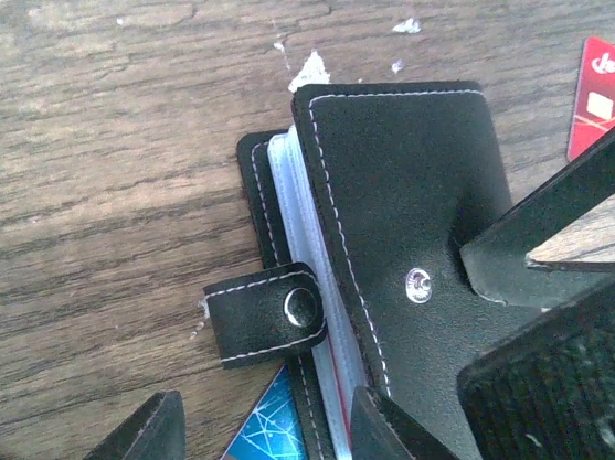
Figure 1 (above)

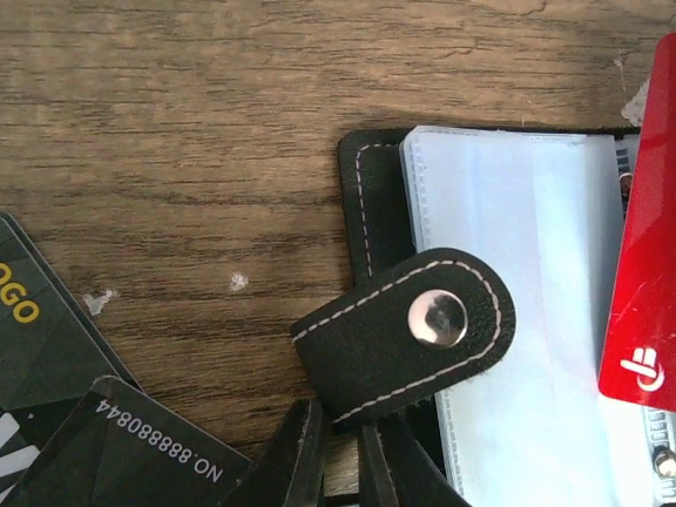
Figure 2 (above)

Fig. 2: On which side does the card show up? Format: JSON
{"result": "left"}
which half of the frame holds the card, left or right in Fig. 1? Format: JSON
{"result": "right"}
